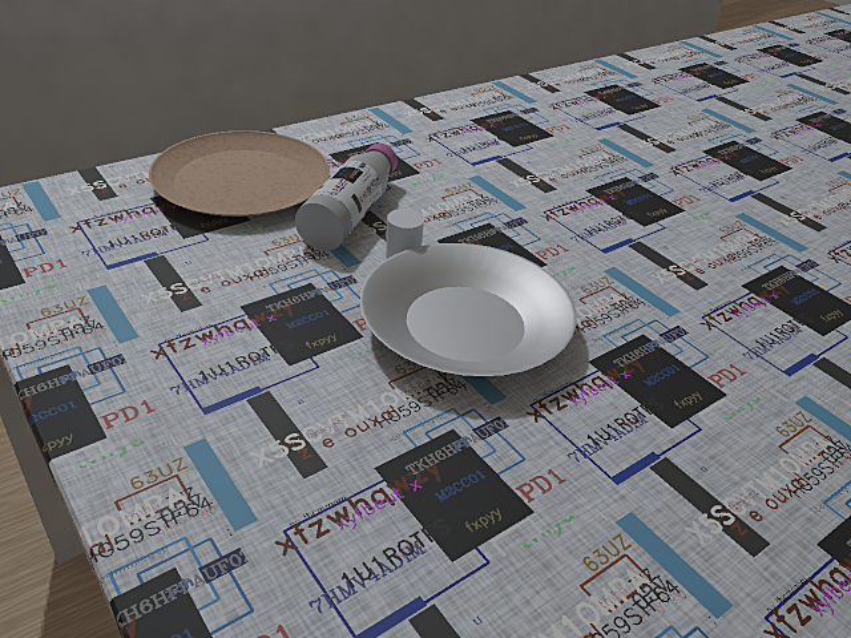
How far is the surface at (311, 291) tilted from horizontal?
About 0 deg.
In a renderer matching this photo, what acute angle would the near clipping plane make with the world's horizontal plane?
About 52 deg.
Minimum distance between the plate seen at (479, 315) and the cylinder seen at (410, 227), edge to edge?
About 6 millimeters.
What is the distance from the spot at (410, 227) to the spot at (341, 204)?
About 60 millimeters.
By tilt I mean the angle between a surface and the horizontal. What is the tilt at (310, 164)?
About 29 deg.
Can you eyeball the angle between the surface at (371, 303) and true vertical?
About 59 deg.
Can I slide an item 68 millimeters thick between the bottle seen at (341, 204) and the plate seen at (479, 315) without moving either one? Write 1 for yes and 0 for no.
0
